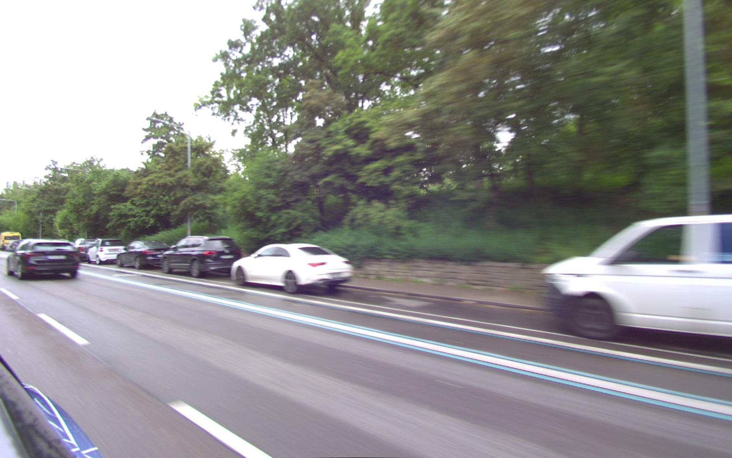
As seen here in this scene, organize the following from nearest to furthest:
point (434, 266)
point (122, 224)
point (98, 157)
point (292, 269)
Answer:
point (292, 269)
point (434, 266)
point (122, 224)
point (98, 157)

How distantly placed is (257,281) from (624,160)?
454 inches

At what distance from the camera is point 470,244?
11902 millimetres

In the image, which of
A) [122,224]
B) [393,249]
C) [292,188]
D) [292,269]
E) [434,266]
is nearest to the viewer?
[292,269]

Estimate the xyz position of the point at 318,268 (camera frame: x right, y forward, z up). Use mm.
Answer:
(-1146, 10499, -1107)

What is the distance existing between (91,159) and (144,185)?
43.2 meters

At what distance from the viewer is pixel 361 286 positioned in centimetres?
1226

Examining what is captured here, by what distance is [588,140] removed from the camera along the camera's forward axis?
460 inches

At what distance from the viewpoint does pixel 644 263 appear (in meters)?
5.68

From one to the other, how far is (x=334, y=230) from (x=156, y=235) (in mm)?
21123

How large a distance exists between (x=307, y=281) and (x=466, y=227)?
256 inches

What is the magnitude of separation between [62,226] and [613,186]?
5051cm

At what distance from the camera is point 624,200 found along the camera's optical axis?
1145 centimetres

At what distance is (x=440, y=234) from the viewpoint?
44.6 feet

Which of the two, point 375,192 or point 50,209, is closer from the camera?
point 375,192

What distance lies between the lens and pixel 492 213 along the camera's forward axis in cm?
1262

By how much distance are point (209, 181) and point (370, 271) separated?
555 inches

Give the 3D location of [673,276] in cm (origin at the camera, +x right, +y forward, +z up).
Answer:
(451, 548, -69)

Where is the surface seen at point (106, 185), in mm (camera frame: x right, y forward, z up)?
(-20629, 30953, 3322)

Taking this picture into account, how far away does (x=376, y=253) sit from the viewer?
46.5ft

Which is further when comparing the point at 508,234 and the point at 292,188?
the point at 292,188

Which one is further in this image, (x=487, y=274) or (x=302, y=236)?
(x=302, y=236)

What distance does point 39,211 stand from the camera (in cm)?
4799
